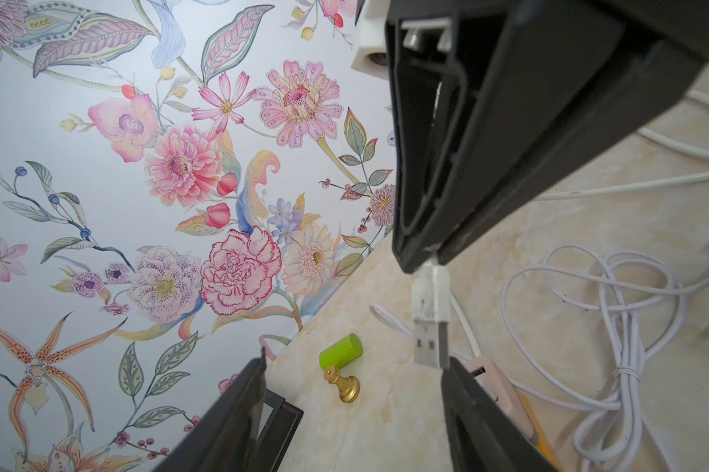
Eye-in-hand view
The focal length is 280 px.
[INFO] the USB plug - width: 0.012 metres
[INFO] the USB plug real-world length: 0.031 metres
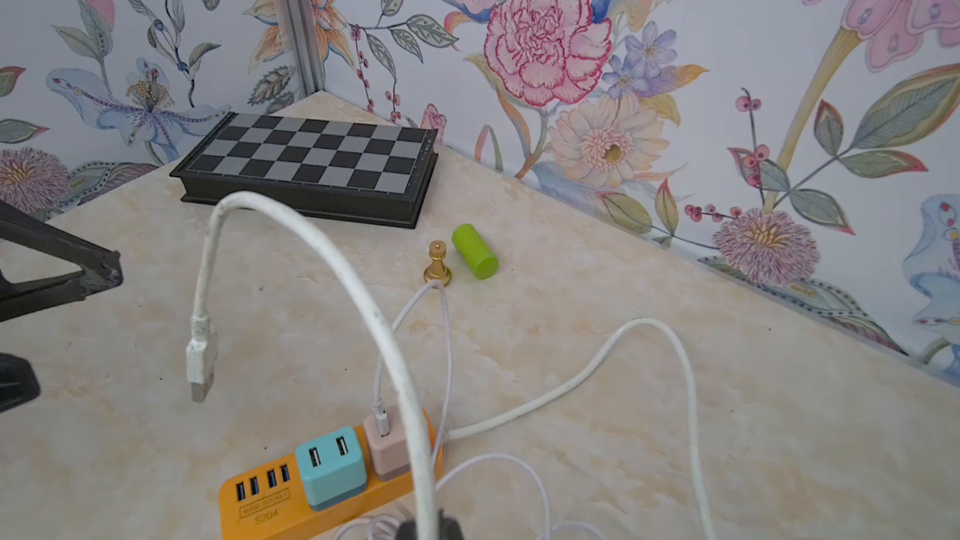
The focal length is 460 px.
[INFO] the teal adapter @ (330,466) - width: 0.039 metres
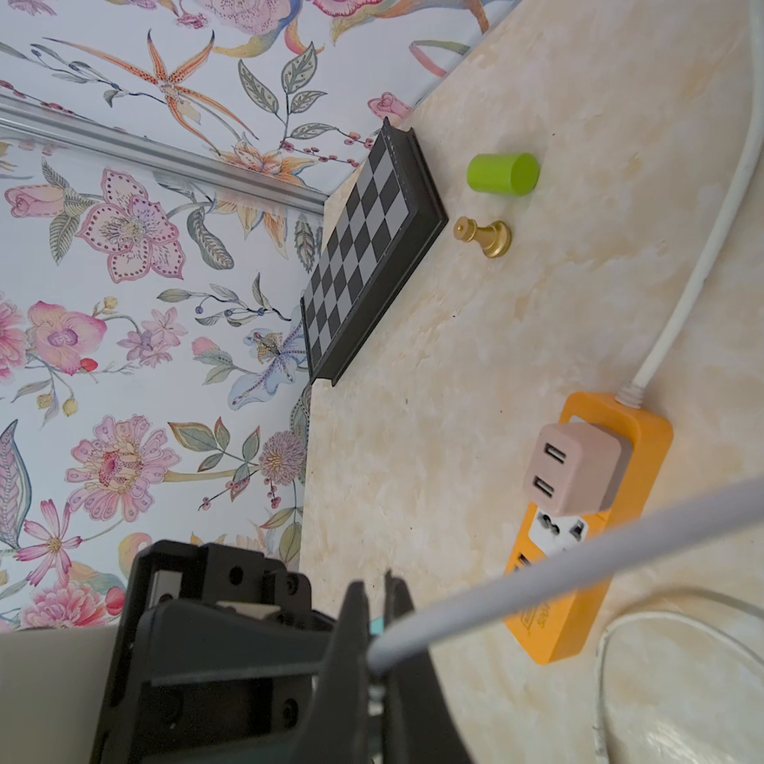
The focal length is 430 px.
[INFO] the pink adapter - width: 0.050 metres
